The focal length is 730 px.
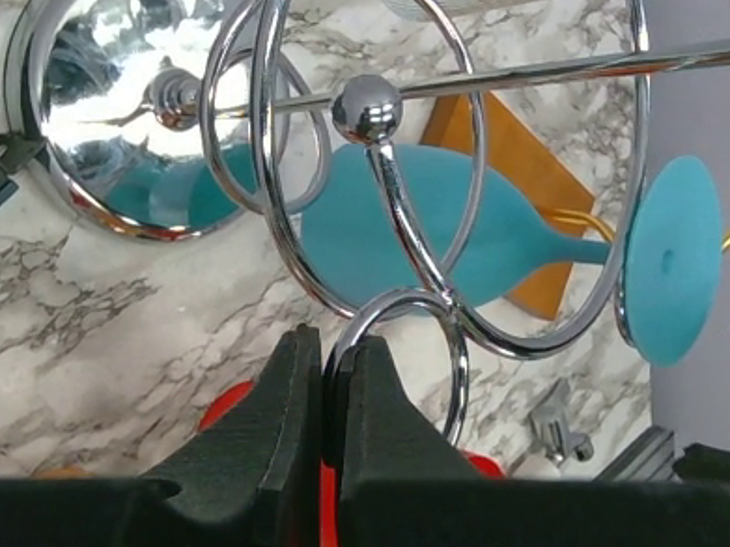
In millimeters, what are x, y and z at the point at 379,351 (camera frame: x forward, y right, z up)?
(128, 3, -14)

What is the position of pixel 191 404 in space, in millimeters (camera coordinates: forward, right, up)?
(424, -100, -75)

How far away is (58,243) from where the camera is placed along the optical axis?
357 millimetres

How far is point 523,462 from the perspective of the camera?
67.3 centimetres

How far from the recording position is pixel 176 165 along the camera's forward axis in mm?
375

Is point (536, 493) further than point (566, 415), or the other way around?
point (566, 415)

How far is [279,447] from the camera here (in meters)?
0.087

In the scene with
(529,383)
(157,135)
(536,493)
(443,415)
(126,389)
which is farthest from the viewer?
(529,383)

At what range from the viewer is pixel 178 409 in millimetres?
418

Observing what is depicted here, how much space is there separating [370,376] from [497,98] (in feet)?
1.614

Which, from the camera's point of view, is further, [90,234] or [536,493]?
[90,234]

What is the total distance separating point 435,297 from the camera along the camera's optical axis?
156 mm

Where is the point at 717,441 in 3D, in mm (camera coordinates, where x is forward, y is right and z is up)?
(847, 411, -195)

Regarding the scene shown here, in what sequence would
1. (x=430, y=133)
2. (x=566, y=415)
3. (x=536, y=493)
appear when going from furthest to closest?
(x=566, y=415) → (x=430, y=133) → (x=536, y=493)

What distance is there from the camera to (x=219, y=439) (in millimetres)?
90

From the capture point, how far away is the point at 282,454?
0.278 feet

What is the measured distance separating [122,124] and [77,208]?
0.046 meters

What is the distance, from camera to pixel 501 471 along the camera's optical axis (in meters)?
0.654

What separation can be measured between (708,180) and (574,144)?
406 millimetres

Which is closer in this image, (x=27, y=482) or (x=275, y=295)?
(x=27, y=482)

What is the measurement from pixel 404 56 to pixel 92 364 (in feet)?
0.930

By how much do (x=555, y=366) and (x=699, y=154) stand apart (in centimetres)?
27.3

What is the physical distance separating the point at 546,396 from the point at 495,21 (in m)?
0.345
